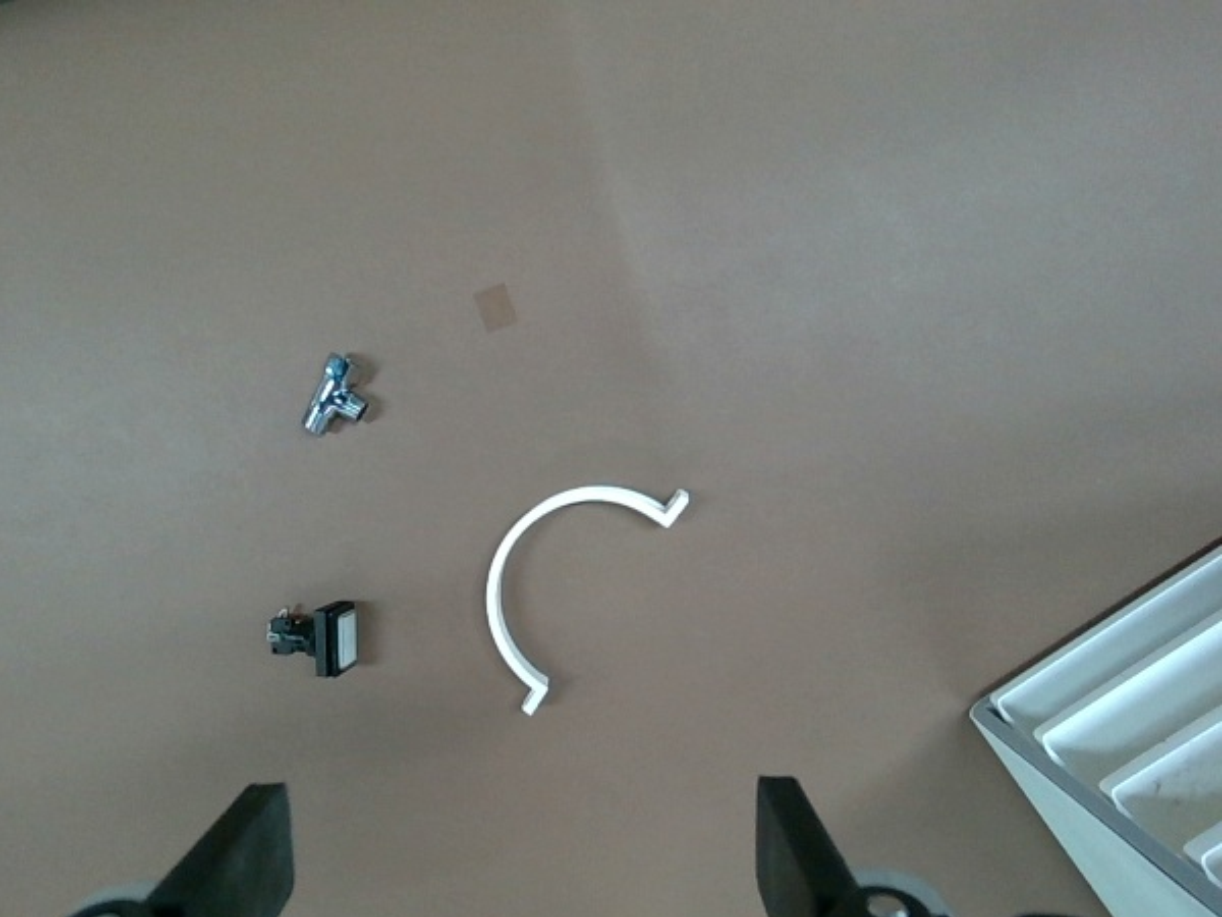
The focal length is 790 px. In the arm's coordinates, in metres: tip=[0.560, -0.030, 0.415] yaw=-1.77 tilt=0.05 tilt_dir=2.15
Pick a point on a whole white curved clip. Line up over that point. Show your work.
Whole white curved clip: pixel (591, 494)
Going straight down, the gripper lands at: (582, 513)
Error right in the image: about 0.007 m
Error up in the image: about 0.015 m
Image right, in the arm's axes = (cos(yaw), sin(yaw)) = (cos(-1.77), sin(-1.77)) = (-0.198, -0.980)
Image up, in the arm's axes = (-sin(yaw), cos(yaw)) = (0.980, -0.198)
Move = error right * image right + error up * image up = 0.007 * (-0.198, -0.980) + 0.015 * (0.980, -0.198) = (0.013, -0.010) m
Goal = tip + move = (0.560, -0.030) + (0.013, -0.010) = (0.573, -0.040) m
Length of the move = sqrt(0.013^2 + (-0.010)^2) = 0.016 m
Already lined up (within 0.02 m)? 0.016 < 0.02, so yes
